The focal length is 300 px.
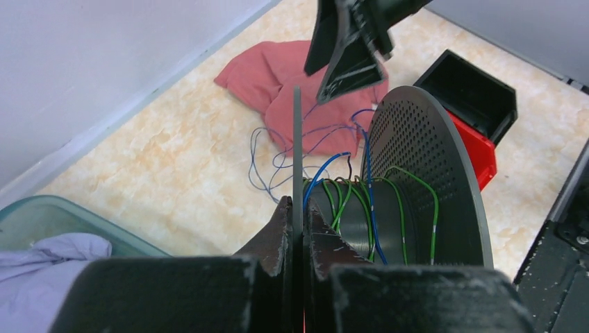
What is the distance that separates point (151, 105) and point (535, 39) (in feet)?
2.812

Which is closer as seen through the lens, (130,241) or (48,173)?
(130,241)

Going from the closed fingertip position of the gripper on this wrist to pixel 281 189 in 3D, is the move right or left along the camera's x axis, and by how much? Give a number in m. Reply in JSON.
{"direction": "left", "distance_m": 0.031}

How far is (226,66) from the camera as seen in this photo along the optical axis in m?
0.629

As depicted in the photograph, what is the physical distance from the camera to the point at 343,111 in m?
0.528

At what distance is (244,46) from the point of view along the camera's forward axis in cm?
66.1

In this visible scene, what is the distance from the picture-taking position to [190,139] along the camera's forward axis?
565mm

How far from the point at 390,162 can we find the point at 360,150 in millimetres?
371

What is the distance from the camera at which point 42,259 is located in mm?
444

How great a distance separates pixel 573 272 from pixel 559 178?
6.58 inches

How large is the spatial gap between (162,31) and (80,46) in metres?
0.144

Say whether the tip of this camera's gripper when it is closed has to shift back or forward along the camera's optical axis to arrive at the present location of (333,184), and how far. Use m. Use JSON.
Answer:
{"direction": "forward", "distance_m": 0.025}

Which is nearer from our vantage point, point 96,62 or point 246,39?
point 96,62

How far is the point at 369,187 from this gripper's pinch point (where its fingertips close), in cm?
4.7

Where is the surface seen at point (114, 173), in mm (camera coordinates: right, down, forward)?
(-333, 12, 537)

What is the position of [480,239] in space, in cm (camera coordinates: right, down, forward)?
(6.6, 2.7, 10.8)

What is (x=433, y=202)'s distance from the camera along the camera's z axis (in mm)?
139

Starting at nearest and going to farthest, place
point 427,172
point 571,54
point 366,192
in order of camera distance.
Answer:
point 427,172, point 366,192, point 571,54

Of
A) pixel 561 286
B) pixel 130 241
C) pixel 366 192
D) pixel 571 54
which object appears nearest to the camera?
pixel 366 192

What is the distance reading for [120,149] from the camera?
1.824ft

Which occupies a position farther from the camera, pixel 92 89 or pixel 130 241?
pixel 92 89

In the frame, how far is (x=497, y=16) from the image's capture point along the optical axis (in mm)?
696

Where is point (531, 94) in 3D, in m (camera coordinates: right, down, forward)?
(0.482, -0.151, 0.618)

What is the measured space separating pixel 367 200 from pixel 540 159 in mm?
569

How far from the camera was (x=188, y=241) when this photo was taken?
0.489 meters

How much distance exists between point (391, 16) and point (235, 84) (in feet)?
1.185

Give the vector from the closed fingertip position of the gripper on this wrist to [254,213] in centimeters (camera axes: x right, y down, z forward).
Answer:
(-7.6, 6.0, 36.1)
